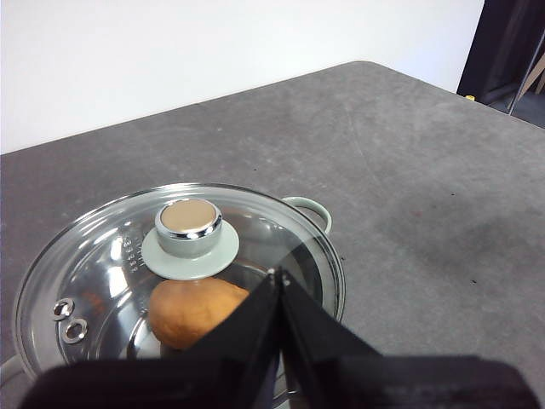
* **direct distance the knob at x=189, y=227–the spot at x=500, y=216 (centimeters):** 51.3
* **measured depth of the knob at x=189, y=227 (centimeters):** 26.5
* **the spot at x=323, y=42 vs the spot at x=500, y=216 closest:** spot at x=500, y=216
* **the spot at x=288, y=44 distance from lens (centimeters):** 93.0
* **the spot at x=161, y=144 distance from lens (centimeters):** 71.2
